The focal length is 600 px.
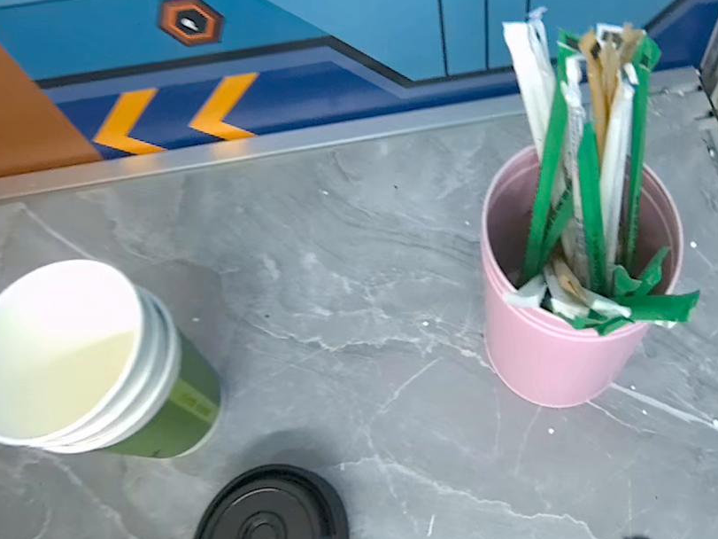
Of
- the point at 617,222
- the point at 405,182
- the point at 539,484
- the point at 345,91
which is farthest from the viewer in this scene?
the point at 345,91

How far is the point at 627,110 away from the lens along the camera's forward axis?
0.814ft

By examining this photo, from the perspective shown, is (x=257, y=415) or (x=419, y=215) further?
(x=419, y=215)

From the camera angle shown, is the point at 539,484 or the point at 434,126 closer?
the point at 539,484

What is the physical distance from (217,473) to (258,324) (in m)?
0.100

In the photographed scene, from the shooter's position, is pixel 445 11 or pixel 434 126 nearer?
pixel 445 11

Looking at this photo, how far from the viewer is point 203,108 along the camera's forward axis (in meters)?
0.554

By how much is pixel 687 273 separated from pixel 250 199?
0.364 m

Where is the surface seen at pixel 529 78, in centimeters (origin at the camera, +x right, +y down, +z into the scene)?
(8.7, -9.1, 28.7)

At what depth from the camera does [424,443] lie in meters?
0.421

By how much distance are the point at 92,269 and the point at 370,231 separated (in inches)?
8.25

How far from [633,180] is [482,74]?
0.287 metres

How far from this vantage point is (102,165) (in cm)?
58.5

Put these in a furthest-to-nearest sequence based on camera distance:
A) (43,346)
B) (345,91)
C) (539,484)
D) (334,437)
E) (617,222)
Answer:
1. (345,91)
2. (334,437)
3. (539,484)
4. (43,346)
5. (617,222)

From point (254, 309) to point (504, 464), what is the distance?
21.8 centimetres

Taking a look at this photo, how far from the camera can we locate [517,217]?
341mm

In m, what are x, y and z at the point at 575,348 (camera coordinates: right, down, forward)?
(0.115, 0.039, 0.301)

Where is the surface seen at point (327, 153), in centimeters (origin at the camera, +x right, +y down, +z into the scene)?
(-2.4, -9.6, 53.7)

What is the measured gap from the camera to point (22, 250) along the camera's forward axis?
554 millimetres

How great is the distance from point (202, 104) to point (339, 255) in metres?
0.181

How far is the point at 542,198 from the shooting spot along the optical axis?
31.1cm

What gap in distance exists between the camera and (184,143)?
59.3 centimetres

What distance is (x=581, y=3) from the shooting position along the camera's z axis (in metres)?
0.463
